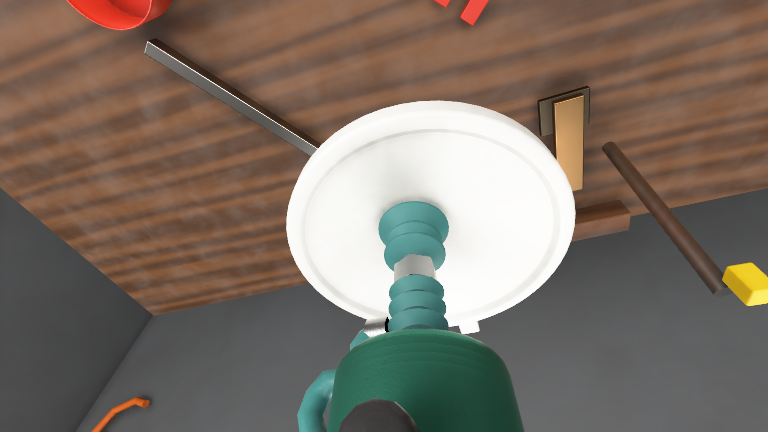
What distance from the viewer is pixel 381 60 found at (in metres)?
0.419

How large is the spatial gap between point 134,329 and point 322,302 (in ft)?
3.356

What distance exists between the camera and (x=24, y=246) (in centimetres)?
138.8

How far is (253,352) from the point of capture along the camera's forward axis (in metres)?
1.421

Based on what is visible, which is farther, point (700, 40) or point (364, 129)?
point (700, 40)

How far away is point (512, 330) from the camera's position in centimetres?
113.3

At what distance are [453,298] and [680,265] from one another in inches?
52.91

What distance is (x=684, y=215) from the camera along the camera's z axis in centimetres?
125.4

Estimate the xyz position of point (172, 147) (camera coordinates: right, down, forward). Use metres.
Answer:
(-0.307, -0.099, 0.503)

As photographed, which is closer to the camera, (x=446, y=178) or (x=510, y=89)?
(x=446, y=178)

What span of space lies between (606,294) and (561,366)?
0.986 feet

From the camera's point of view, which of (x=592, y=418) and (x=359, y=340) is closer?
(x=359, y=340)

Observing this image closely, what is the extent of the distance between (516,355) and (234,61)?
42.12 inches

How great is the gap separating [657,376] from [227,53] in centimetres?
120.0

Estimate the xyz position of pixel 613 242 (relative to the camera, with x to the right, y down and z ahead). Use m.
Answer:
(0.837, 0.097, 1.264)

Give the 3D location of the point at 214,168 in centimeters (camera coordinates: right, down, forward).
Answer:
(-25.5, -7.2, 52.2)

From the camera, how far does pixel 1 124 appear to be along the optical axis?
1.607 ft

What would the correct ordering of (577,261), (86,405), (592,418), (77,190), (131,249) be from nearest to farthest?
(77,190) → (131,249) → (592,418) → (577,261) → (86,405)

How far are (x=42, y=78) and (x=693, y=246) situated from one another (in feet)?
2.532

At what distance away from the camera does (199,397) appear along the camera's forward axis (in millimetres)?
1336

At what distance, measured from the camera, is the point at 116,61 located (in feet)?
1.414

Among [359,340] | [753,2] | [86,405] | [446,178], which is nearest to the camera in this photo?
[359,340]

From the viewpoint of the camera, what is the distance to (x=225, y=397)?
129.7 centimetres
